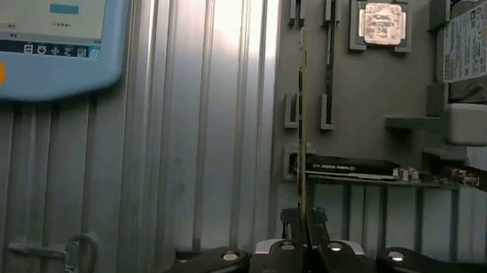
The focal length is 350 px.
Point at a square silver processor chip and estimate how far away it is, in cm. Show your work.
Pixel: (385, 19)
Edge pixels: (382, 3), (382, 44)
Apparent size = 44 - 3 = 41 px
Real size ~ 4.3 cm
Distance = focal length * real size / apparent size = 350 * 4.3 / 41 = 36.7 cm
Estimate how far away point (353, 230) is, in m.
0.374
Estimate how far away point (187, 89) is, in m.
0.376
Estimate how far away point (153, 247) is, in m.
0.365
